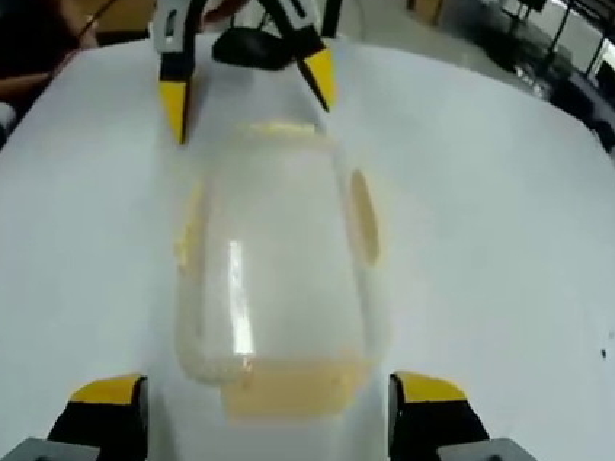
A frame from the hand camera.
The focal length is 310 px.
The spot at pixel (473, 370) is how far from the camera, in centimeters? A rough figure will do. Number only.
16
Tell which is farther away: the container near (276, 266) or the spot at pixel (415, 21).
spot at pixel (415, 21)
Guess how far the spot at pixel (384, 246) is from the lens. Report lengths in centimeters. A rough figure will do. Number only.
20
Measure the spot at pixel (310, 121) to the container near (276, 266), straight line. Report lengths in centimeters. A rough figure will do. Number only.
15
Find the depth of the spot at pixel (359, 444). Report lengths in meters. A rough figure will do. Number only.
0.13
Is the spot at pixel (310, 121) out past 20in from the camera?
No
